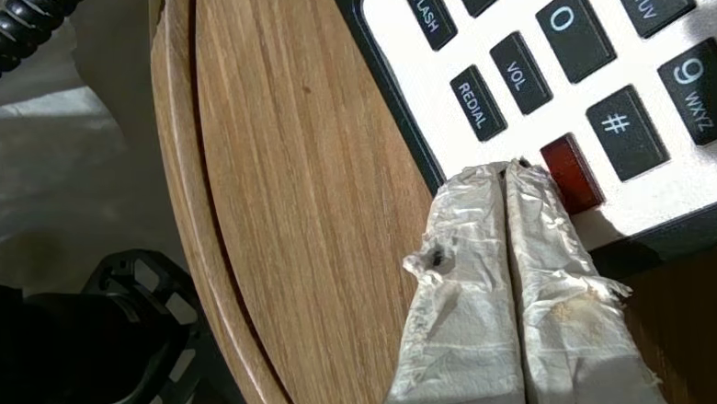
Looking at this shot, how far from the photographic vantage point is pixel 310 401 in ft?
0.78

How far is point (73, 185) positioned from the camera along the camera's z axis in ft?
1.64

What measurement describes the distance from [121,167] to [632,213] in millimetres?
473

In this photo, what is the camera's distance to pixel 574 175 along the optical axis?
11.0cm

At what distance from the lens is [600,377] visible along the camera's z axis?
0.07m

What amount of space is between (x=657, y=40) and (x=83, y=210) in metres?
0.51

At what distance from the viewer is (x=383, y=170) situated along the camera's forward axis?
189 mm

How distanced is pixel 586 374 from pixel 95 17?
428mm

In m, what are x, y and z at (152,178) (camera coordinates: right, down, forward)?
(-0.173, -0.019, 0.531)

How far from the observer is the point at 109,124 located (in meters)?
0.48

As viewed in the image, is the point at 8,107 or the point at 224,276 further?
the point at 8,107

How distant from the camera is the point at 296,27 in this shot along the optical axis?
0.659ft

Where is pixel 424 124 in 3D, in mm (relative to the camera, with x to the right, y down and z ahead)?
(15, -18, 136)

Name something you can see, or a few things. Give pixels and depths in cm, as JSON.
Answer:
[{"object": "keys", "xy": [640, 5], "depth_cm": 9.2}, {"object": "red button", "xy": [571, 169], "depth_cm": 11.0}]

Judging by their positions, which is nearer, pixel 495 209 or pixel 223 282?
pixel 495 209

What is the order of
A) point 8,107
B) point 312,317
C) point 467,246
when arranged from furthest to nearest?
1. point 8,107
2. point 312,317
3. point 467,246

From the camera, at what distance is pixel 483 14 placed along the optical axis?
11.7cm
